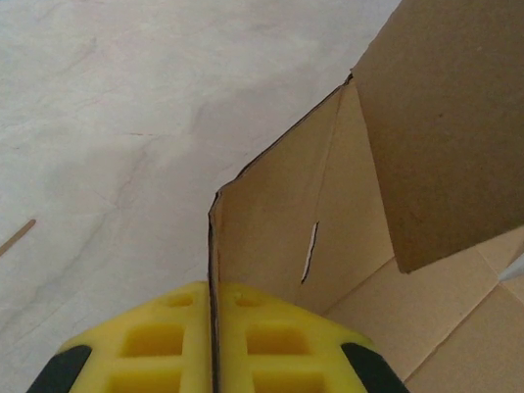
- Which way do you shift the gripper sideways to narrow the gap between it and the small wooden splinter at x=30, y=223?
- left
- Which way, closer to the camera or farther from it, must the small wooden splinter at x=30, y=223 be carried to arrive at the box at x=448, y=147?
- closer
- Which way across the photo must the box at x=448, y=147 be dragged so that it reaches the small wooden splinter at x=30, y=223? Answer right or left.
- left
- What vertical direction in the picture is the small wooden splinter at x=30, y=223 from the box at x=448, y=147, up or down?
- down
